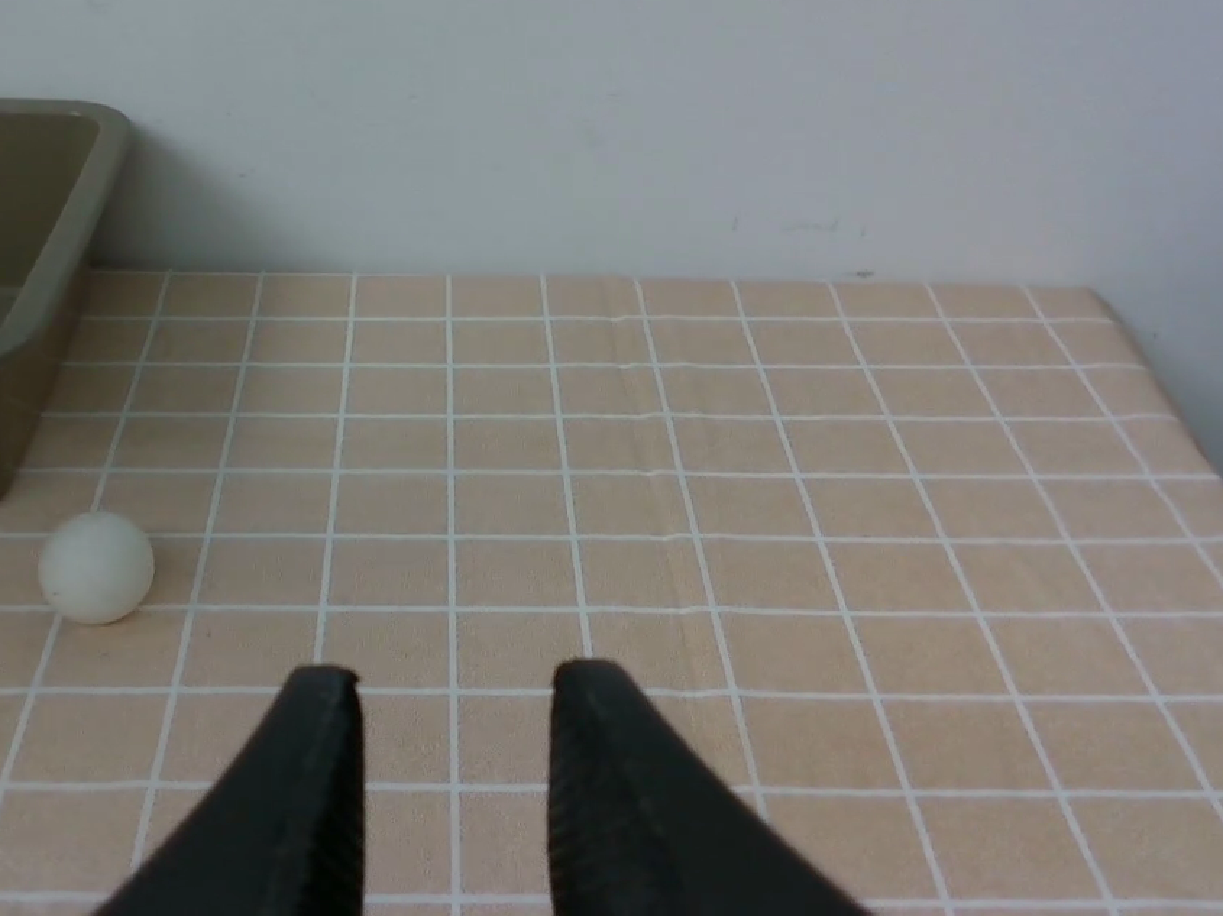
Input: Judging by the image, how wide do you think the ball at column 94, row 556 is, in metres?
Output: Roughly 0.039 m.
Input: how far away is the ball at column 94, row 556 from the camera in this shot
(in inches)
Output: Depth: 18.2 in.
